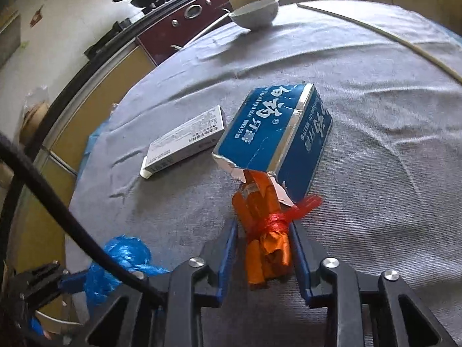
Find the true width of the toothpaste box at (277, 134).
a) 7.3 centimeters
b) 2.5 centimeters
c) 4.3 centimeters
a) 7.3 centimeters
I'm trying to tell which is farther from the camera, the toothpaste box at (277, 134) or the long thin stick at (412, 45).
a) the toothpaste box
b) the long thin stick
b) the long thin stick
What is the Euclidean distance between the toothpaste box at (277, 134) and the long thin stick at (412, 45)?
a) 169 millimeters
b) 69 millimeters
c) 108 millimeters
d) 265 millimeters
d) 265 millimeters
